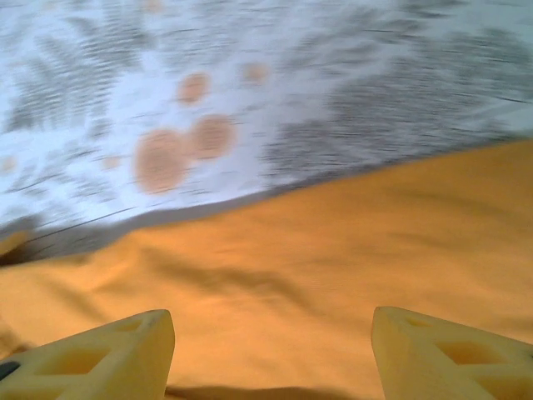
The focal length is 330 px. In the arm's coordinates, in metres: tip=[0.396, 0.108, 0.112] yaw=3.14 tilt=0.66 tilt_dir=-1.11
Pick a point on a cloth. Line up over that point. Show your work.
Cloth: pixel (272, 285)
Where the gripper would land: (323, 287)
Error right in the picture: about -0.028 m
Error up in the picture: about 0.000 m
Picture right, in the arm's axes = (cos(yaw), sin(yaw)) = (cos(3.14), sin(3.14)) = (-1.000, 0.002)
Picture up, in the arm's axes = (-sin(yaw), cos(yaw)) = (-0.002, -1.000)
Move = error right * picture right + error up * picture up = -0.028 * (-1.000, 0.002) + 0.000 * (-0.002, -1.000) = (0.028, 0.000) m
Target = tip + move = (0.396, 0.108) + (0.028, 0.000) = (0.424, 0.108) m
Length of the move = sqrt(0.028^2 + 0.000^2) = 0.028 m
Lined up before moving (within 0.02 m)? 0.028 >= 0.02, so no
